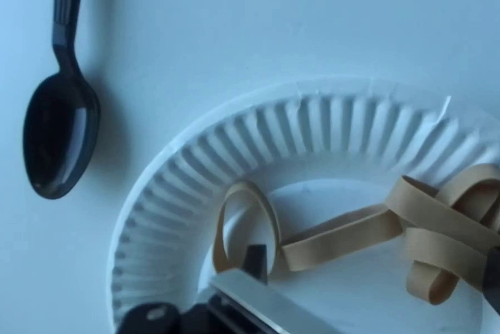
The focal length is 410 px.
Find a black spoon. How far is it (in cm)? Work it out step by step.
Pixel: (55, 136)
Endpoints: (32, 95), (99, 104)
Span in pixels = sqrt((99 - 32)^2 + (104 - 95)^2) = 68 px
Actual span: about 3.2 cm
Depth = focal length * actual span / span in pixels = 410 * 3.2 / 68 = 19.3 cm
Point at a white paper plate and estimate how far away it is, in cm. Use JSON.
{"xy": [332, 119], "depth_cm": 16.7}
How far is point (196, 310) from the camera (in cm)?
11.3
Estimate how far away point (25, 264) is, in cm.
22.5
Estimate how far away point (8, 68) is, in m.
0.191
